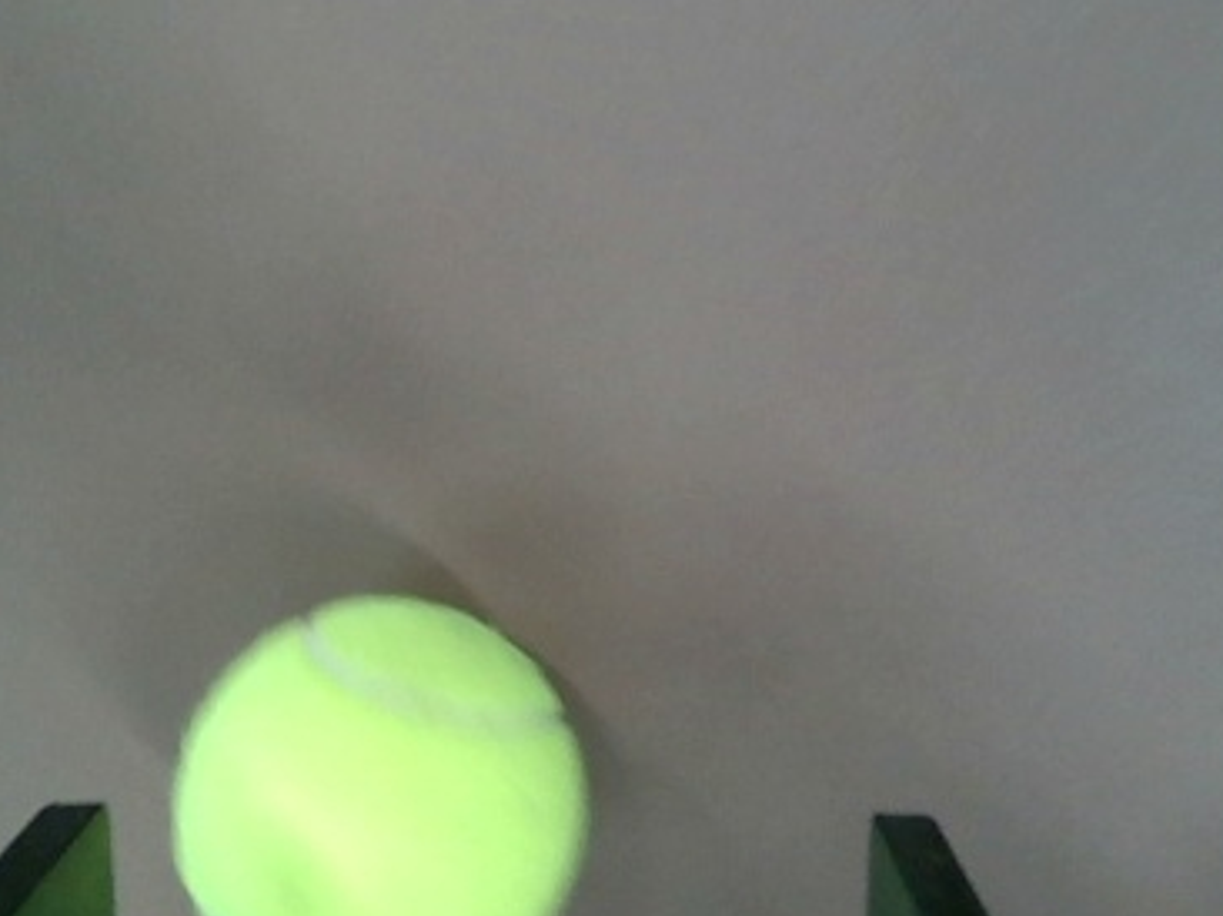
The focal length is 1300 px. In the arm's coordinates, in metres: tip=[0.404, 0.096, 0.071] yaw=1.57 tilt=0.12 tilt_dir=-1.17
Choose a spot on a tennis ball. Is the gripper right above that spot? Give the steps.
Tennis ball: at (382, 777)
Spot straight below the gripper: (549, 687)
Error right in the image ≈ -0.021 m
Error up in the image ≈ -0.003 m
Image right, in the arm's axes = (cos(yaw), sin(yaw)) = (cos(1.57), sin(1.57)) = (0.001, 1.000)
Image up, in the arm's axes = (-sin(yaw), cos(yaw)) = (-1.000, 0.001)
Move = error right · image right + error up · image up = -0.021 · (0.001, 1.000) + (-0.003) · (-1.000, 0.001) = (0.003, -0.021) m
Goal = tip + move = (0.404, 0.096) + (0.003, -0.021) = (0.407, 0.075) m
Distance to move = √(0.003² + (-0.021)²) = 0.021 m
Lined up (within 0.02 m)? 0.021 ≥ 0.02, so no
